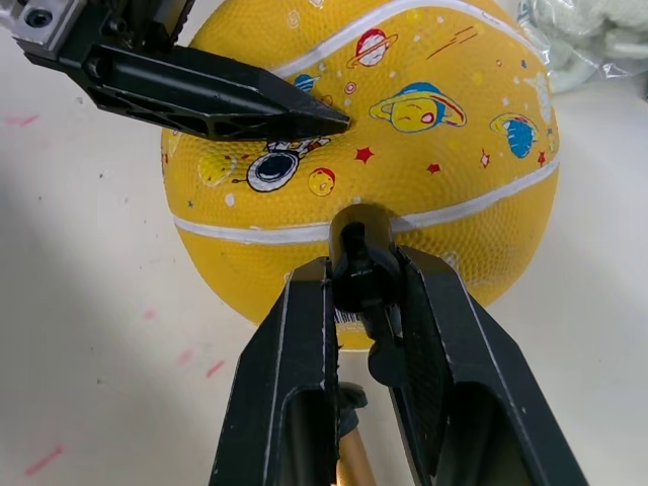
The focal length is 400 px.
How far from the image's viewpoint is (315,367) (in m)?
0.062

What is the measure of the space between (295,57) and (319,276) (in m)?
0.086

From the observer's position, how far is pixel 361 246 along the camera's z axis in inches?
3.74

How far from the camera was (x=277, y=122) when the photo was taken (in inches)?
4.57

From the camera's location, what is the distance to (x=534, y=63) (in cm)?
13.6

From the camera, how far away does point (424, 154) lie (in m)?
0.116

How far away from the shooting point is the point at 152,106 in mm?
117

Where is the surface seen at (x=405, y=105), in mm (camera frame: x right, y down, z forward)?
(25, -40, 119)

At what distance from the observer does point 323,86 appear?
0.130m

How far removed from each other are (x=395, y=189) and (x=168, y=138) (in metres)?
0.090

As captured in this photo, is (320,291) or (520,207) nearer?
(320,291)

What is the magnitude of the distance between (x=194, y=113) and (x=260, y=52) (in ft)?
0.132

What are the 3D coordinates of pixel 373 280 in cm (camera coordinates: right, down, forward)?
(1.1, 0.9, 8.9)

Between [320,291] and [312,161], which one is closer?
[320,291]

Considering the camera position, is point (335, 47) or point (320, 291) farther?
point (335, 47)

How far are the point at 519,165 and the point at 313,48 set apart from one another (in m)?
0.078

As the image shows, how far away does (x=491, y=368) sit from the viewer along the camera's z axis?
61mm
